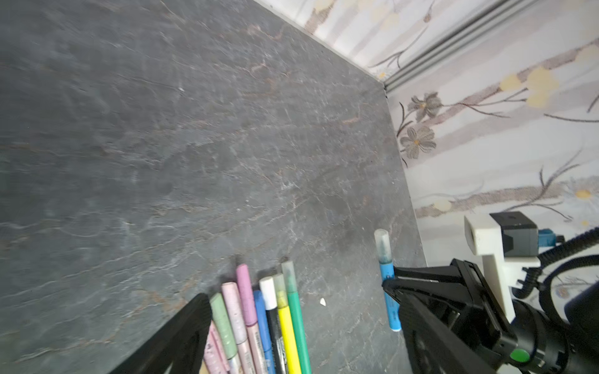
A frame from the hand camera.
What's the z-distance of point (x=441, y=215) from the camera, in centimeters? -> Its depth is about 64.6 cm.
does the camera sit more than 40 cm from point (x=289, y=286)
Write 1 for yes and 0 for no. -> 0
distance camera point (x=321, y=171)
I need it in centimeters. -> Approximately 37.5 cm.
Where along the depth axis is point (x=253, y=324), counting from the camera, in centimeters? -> The depth is 22.3 cm.
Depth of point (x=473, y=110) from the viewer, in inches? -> Estimated at 22.9 in.
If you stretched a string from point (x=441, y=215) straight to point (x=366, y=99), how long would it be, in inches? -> Somewhere around 15.9 in.
